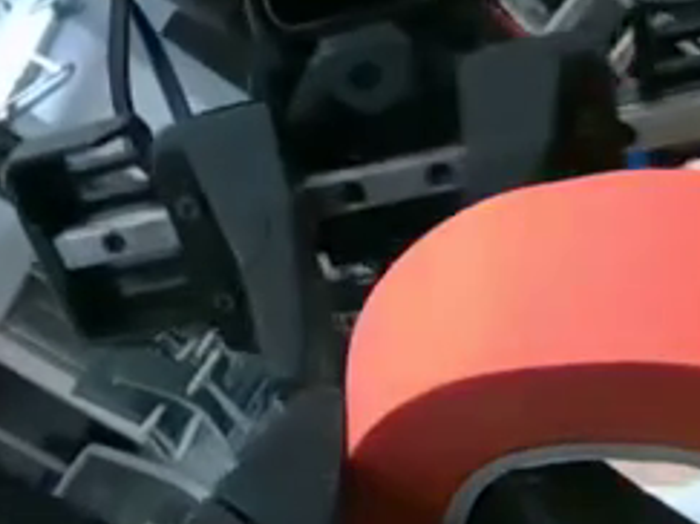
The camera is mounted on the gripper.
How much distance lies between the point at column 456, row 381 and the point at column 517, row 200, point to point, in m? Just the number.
0.022
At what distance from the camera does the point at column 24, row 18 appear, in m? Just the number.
3.969
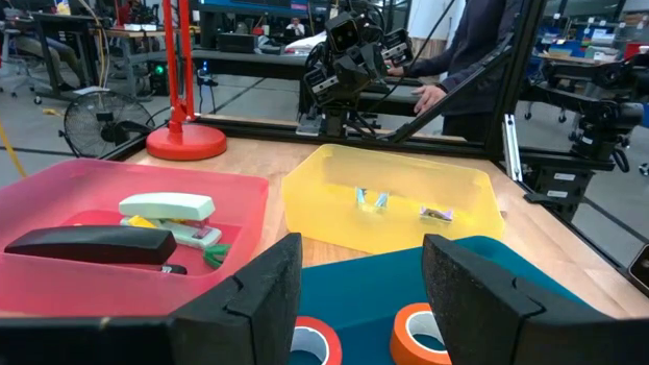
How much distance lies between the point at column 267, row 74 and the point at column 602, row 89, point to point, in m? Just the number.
0.869
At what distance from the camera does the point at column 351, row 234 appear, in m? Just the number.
0.395
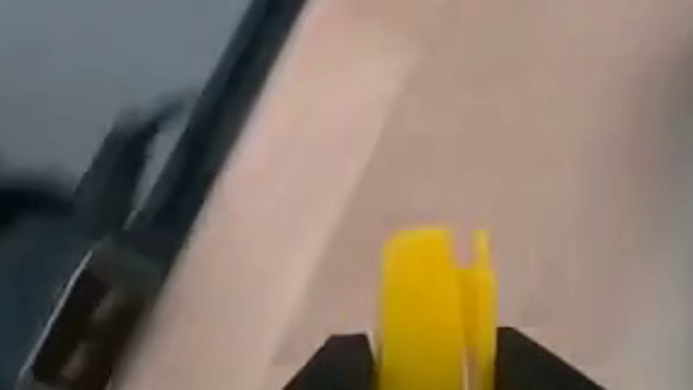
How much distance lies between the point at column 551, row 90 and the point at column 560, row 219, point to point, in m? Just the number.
0.045
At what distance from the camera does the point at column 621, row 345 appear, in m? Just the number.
0.230
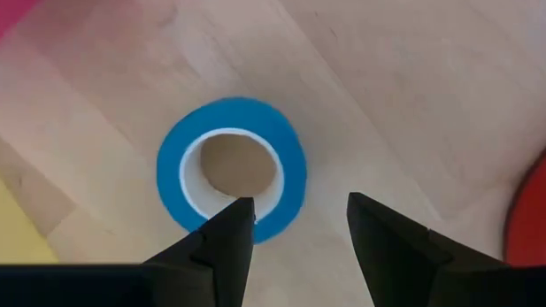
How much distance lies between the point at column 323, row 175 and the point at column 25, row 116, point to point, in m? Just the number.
0.147
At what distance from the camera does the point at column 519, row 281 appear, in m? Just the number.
0.040
